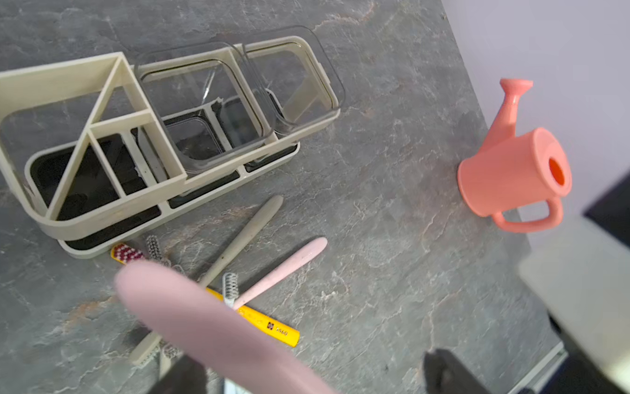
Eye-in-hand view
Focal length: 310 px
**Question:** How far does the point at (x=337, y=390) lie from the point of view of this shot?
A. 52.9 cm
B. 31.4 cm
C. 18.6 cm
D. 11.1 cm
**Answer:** B.

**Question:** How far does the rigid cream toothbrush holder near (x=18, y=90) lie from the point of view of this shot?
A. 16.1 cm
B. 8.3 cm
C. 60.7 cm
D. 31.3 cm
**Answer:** A.

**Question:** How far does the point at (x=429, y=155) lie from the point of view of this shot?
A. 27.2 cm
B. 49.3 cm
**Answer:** B.

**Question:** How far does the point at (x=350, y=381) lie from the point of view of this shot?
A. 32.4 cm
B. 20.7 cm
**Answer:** A.

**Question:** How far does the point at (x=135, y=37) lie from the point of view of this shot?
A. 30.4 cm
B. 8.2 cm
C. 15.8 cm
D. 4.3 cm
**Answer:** A.

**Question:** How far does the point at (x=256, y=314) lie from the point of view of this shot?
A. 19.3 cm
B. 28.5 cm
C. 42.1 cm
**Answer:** B.

